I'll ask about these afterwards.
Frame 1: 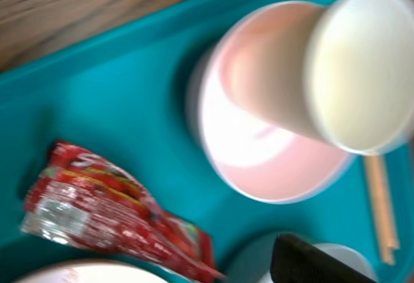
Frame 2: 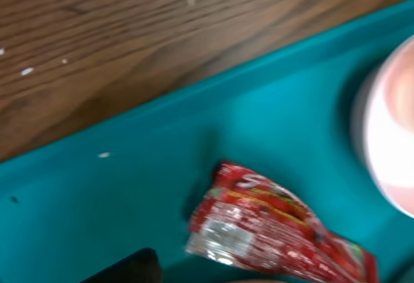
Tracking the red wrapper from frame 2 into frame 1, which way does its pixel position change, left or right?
left
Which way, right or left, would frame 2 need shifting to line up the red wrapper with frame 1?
left
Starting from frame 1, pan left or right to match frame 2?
left
